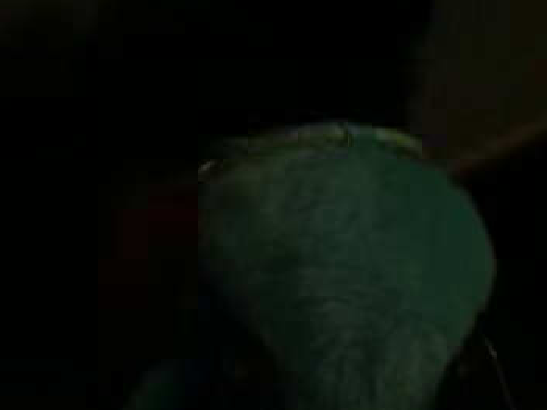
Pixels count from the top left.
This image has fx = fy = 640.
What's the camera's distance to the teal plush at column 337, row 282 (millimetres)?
76 millimetres or so.
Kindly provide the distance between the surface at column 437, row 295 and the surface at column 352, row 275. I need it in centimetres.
Close to 1 centimetre.
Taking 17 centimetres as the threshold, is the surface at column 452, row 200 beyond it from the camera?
No
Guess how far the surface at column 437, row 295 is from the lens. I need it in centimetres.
It's 8 centimetres away.
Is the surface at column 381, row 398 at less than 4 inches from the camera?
Yes
